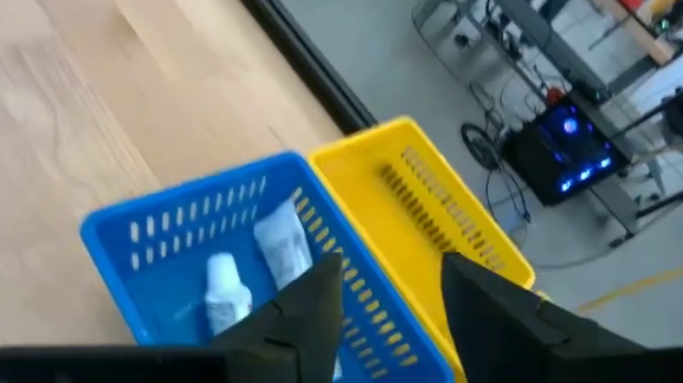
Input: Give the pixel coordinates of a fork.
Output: No fork in view, so I can't say.
Input: please estimate depth for the blue basket at (152, 228)
A rough figure will do.
Output: 7in, roughly.
